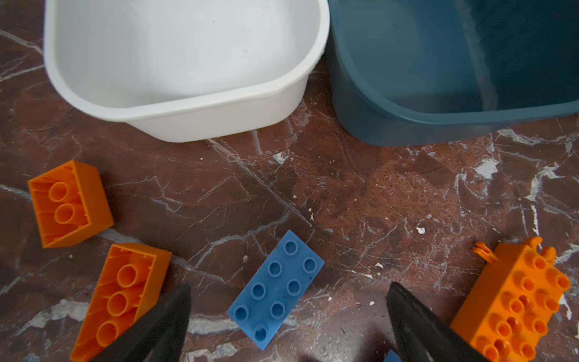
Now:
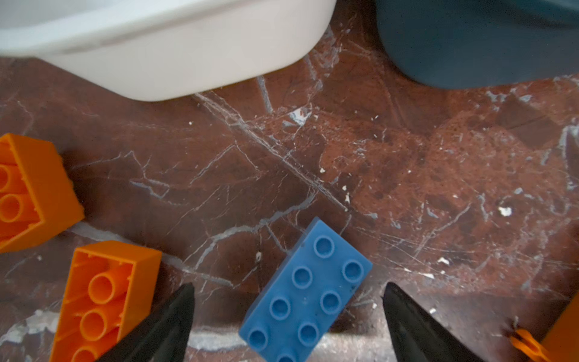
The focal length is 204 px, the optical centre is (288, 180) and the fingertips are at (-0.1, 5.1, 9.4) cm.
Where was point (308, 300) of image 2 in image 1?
[279, 288]
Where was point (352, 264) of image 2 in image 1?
[309, 260]
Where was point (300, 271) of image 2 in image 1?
[274, 264]
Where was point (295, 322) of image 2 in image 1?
[268, 302]
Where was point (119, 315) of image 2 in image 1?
[139, 296]
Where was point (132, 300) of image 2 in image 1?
[149, 286]
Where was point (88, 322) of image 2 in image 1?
[113, 302]
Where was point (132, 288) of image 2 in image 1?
[150, 277]
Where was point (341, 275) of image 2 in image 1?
[302, 268]
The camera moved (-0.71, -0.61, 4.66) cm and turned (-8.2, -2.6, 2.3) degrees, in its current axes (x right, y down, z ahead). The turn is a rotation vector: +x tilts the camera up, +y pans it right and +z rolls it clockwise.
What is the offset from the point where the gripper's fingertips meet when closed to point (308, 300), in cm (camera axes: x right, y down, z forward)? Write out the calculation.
Match in image 1: (279, 288)
Lens distortion: small
Without the rotation = (279, 288) rotated by (8.2, 2.6, -2.3) degrees = (292, 253)
Shift in y = 253 − 300 = -47 px
Pixels from centre = 253 − 180 = 73 px
Depth = (focal length × move down − pixels from centre × move ahead) / shift = (204 × (-0.61) − 73 × 4.66) / (-47) = (-124.44 − 340.18) / (-47) = -464.62 / (-47) = 9.9 cm
Right of the camera ≈ 1.0 cm
Down from the camera ≈ 5.5 cm
From the fingertips = (right, down, depth) − fingertips = (1.0, 5.5, 9.9) − (-0.1, 5.1, 9.4) = (1.1, 0.4, 0.5) cm
Would the fingertips close on that exact spot? yes
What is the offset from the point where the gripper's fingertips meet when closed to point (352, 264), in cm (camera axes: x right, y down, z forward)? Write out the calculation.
Match in image 1: (309, 260)
Lens distortion: small
Without the rotation = (309, 260) rotated by (8.2, 2.6, -2.3) degrees = (320, 227)
Shift in y = 227 − 264 = -37 px
Pixels from centre = 227 − 180 = 47 px
Depth = (focal length × move down − pixels from centre × move ahead) / shift = (204 × (-0.61) − 47 × 4.66) / (-37) = (-124.44 − 219.02) / (-37) = -343.46 / (-37) = 9.3 cm
Right of the camera ≈ 2.9 cm
Down from the camera ≈ 3.6 cm
From the fingertips = (right, down, depth) − fingertips = (2.9, 3.6, 9.3) − (-0.1, 5.1, 9.4) = (3.0, -1.5, -0.1) cm
Would the fingertips close on that exact spot? maybe
